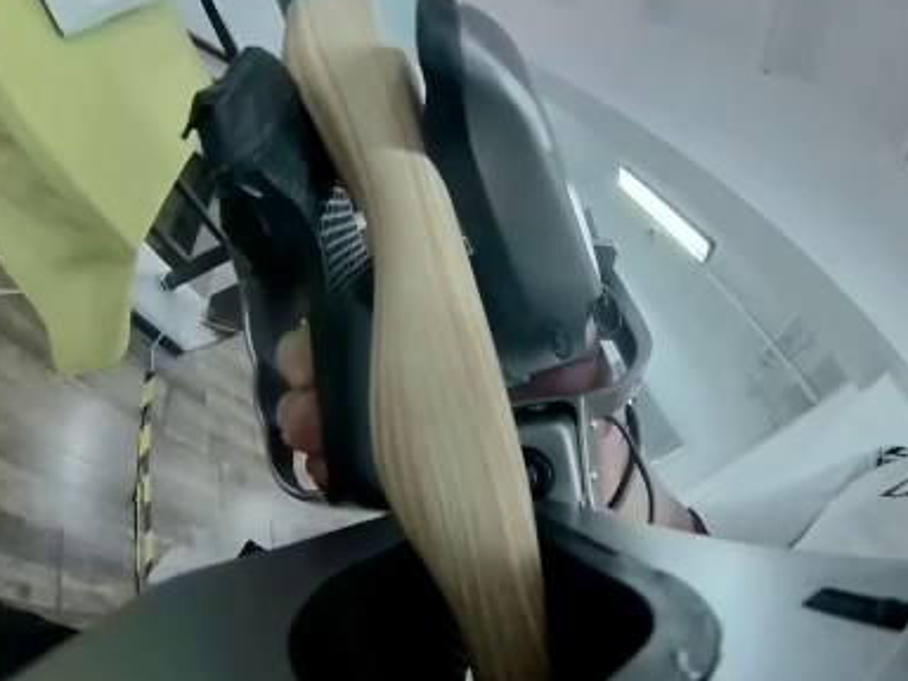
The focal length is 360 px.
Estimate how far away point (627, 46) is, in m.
2.24
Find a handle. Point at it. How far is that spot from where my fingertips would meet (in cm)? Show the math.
Where the fingertips would meet: pixel (523, 474), depth ~ 11.0 cm
Handle: pixel (443, 426), depth ~ 7.4 cm
Ahead = object depth - fingertip depth = 7.4 - 11.0 = -3.6 cm
Right of the fingertips ~ -2.0 cm
Down from the fingertips ~ -2.8 cm
Straight-line distance = sqrt(ahead**2 + right**2 + down**2) = sqrt((-3.6)**2 + (-2.0)**2 + (-2.8)**2) = 5.0 cm
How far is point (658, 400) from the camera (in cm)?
278.2
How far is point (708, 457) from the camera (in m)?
2.43
